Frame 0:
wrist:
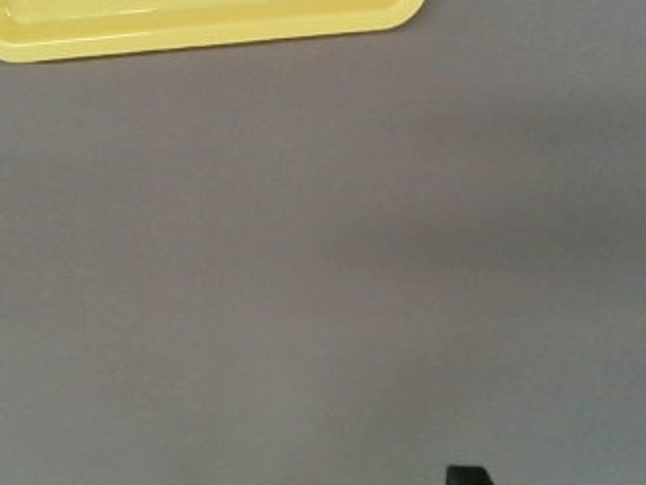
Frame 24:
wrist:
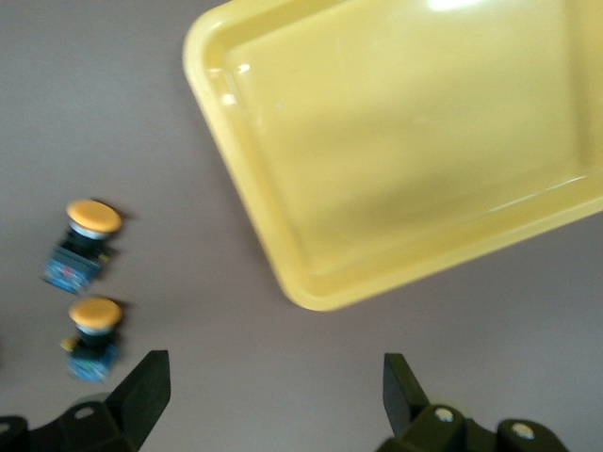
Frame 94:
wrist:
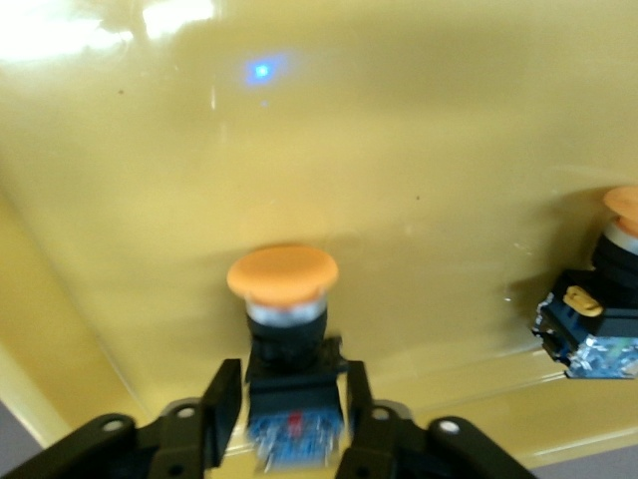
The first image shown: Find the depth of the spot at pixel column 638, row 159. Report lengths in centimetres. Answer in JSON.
{"result_cm": 63.9}
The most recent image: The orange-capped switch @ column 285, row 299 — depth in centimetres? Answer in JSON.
{"result_cm": 13.5}
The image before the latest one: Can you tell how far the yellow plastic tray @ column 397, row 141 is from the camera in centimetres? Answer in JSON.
{"result_cm": 32.2}
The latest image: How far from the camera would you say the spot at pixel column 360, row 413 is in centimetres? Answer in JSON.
{"result_cm": 12.0}
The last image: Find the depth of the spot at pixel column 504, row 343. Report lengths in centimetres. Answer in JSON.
{"result_cm": 19.4}
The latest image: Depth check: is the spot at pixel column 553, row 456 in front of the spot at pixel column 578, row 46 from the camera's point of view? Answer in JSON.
{"result": false}
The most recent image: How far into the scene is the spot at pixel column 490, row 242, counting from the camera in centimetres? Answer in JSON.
{"result_cm": 16.6}
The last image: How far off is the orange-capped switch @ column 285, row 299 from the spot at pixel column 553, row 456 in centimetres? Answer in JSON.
{"result_cm": 16.2}
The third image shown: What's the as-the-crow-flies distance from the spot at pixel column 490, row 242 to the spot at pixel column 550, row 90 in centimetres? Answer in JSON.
{"result_cm": 6.3}
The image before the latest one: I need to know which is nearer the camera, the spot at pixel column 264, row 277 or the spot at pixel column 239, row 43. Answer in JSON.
{"result": "spot at pixel column 239, row 43"}
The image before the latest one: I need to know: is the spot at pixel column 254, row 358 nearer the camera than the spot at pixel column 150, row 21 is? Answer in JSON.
{"result": false}
